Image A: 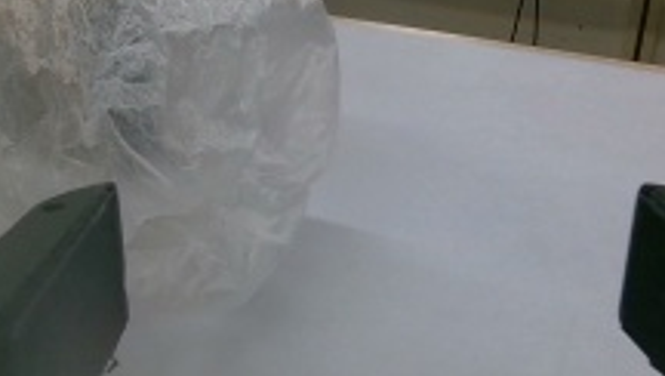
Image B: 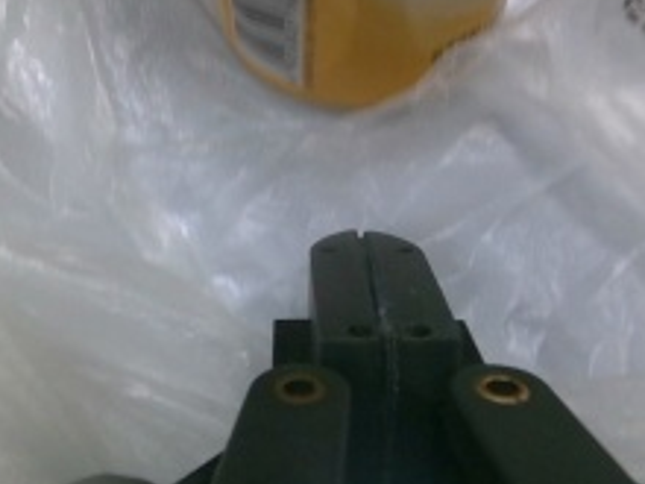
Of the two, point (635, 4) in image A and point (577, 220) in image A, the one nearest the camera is point (577, 220) in image A.
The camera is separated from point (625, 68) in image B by 14.6 centimetres.
